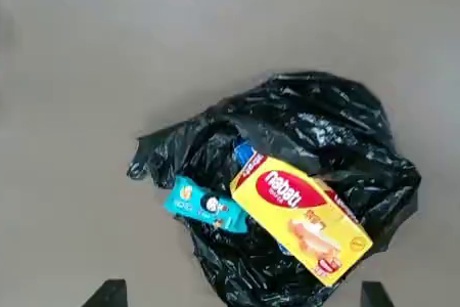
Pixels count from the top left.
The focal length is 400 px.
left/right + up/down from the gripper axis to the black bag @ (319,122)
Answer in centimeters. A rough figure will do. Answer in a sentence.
To line the gripper up with the black bag @ (319,122) in its own frame, it should move 7 centimeters right and 5 centimeters up.

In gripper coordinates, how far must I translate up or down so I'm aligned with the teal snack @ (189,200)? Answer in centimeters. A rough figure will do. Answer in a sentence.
The up/down move of the end effector in its own frame that lines it up with the teal snack @ (189,200) is 6 centimeters down.

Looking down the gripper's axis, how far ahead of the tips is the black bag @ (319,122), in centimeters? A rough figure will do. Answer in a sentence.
Ignoring sideways offset, the black bag @ (319,122) is ahead of the fingertips along the approach axis by 41 centimeters.

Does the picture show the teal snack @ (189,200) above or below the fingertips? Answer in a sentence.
In the picture, the teal snack @ (189,200) is above the fingertips.

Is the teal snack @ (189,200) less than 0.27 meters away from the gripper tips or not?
No.

